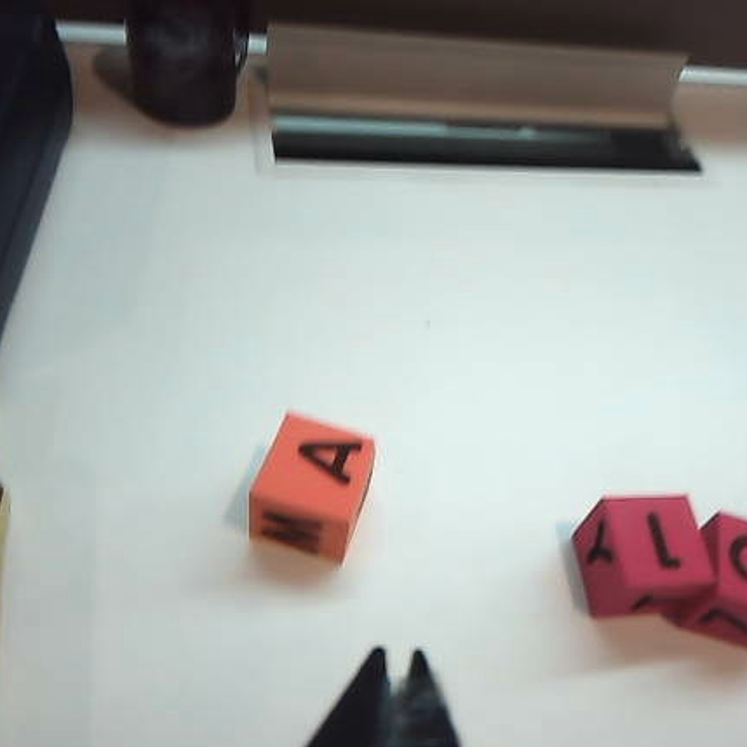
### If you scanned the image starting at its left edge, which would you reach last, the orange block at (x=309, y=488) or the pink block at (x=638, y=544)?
the pink block

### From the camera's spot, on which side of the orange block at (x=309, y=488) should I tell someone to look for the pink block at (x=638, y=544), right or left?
right

